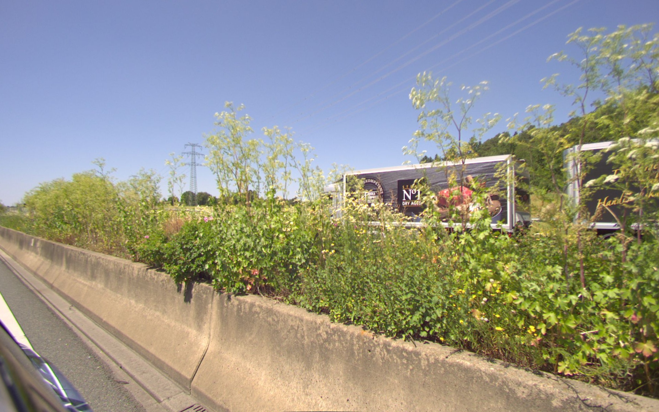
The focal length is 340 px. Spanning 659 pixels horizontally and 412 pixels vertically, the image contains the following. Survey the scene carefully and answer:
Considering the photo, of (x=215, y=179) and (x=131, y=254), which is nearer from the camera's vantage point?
(x=215, y=179)

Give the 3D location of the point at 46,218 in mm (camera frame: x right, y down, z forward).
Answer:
(-7291, 359, 8986)

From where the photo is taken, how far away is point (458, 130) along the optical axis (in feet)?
7.81

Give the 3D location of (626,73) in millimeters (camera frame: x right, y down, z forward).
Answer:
(1667, -704, 1888)

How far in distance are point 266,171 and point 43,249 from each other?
817 cm

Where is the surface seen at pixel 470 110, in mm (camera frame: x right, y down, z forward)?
(988, -623, 2320)

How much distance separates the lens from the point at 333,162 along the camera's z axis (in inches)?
142

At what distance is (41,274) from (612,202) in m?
10.2

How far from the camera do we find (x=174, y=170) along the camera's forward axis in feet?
13.0

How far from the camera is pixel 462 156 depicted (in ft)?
7.84

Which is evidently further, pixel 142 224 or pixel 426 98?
pixel 142 224

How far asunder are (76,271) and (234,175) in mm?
4772

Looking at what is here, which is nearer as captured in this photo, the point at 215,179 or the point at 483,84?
the point at 483,84

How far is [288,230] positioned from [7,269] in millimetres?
10728

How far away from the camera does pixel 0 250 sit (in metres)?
14.0

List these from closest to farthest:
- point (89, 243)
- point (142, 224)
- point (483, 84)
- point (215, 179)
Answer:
point (483, 84) < point (215, 179) < point (142, 224) < point (89, 243)

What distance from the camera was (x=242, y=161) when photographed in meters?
3.38

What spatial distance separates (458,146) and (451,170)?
17cm

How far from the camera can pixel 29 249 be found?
10.1 m

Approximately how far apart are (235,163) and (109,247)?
4203 millimetres

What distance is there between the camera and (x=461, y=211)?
2380 mm

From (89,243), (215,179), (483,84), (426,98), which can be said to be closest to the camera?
(483,84)

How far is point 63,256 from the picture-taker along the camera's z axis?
7.01 metres
